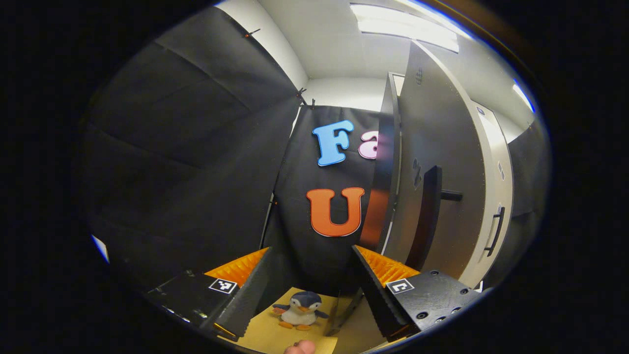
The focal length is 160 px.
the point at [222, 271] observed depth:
8.3 cm
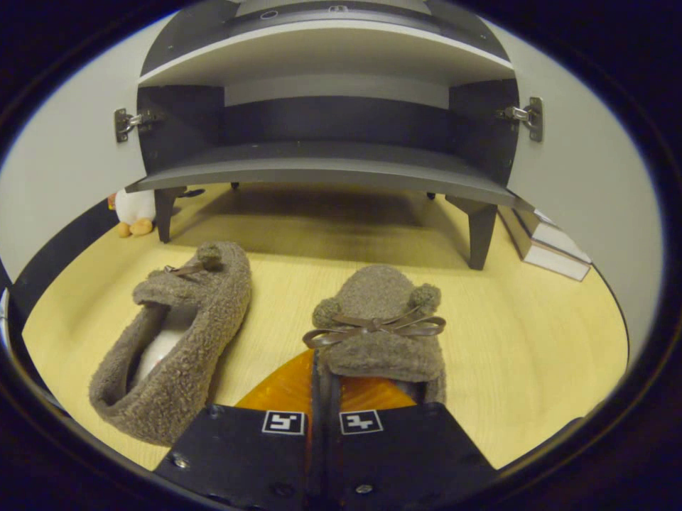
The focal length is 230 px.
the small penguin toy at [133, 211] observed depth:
29.0 cm
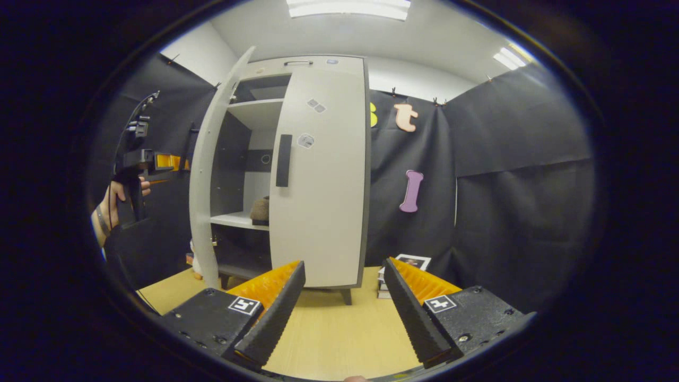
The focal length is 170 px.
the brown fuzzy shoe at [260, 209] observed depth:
43.5 cm
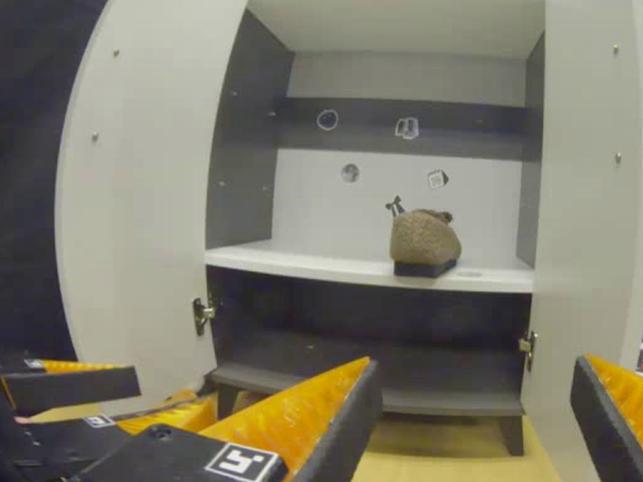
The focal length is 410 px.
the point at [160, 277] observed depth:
48.8 cm
